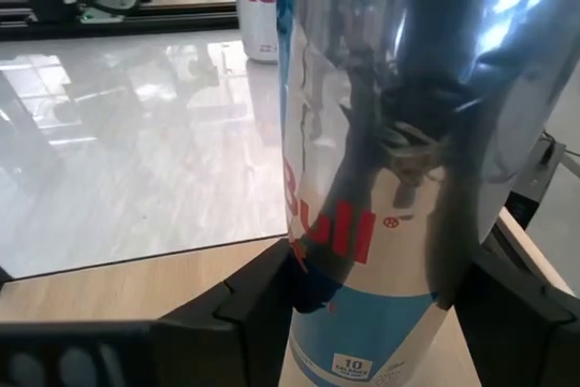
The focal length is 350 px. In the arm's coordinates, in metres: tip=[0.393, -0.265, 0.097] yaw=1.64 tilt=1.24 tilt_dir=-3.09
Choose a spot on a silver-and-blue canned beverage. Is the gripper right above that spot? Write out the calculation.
Silver-and-blue canned beverage: at (358, 215)
Going straight down, the gripper lands at: (351, 379)
Gap right in the picture: about -0.009 m, after correcting for the viewing angle (in raw pixels, the point is right of the landing spot)
Gap up in the picture: about -0.022 m, after correcting for the viewing angle (in raw pixels, the point is above the landing spot)
Picture right, in the arm's axes = (cos(yaw), sin(yaw)) = (cos(1.64), sin(1.64)) = (-0.069, 0.998)
Picture up, in the arm's axes = (-sin(yaw), cos(yaw)) = (-0.998, -0.069)
Move = gap right * picture right + gap up * picture up = -0.009 * (-0.069, 0.998) + (-0.022) * (-0.998, -0.069) = (0.023, -0.007) m
Target = tip + move = (0.393, -0.265) + (0.023, -0.007) = (0.416, -0.272) m
Distance to move = sqrt(0.023^2 + (-0.007)^2) = 0.024 m
Lined up (within 0.02 m)? 0.024 >= 0.02, so no
